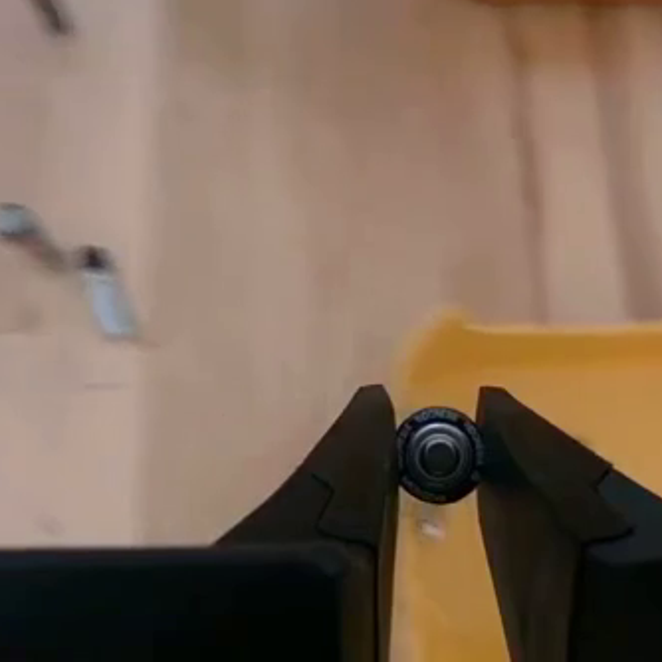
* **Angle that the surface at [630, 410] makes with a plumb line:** 90 deg
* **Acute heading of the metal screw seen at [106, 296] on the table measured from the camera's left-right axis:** 67 deg
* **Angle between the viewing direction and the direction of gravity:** 13 deg
